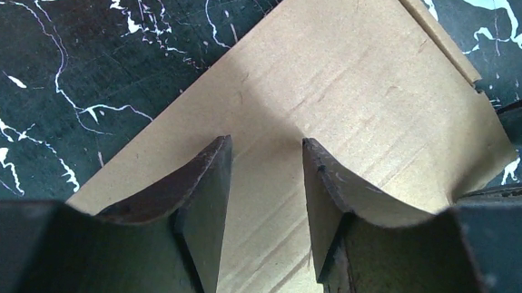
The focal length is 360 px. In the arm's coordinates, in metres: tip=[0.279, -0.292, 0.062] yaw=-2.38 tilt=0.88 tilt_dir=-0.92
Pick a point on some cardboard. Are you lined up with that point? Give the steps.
Cardboard: pixel (349, 65)
Going straight down, the gripper lands at: (265, 145)
Error right in the picture ≈ 0.036 m
Error up in the picture ≈ 0.035 m
Picture right, in the arm's axes = (cos(yaw), sin(yaw)) = (cos(-2.38), sin(-2.38)) = (-0.724, -0.690)
Picture up, in the arm's axes = (-sin(yaw), cos(yaw)) = (0.690, -0.724)
Move = error right × picture right + error up × picture up = 0.036 × (-0.724, -0.690) + 0.035 × (0.690, -0.724) = (-0.002, -0.050) m
Goal = tip + move = (0.279, -0.292) + (-0.002, -0.050) = (0.277, -0.342) m
Distance to move = √((-0.002)² + (-0.050)²) = 0.050 m
Lined up (within 0.02 m)? 0.050 ≥ 0.02, so no
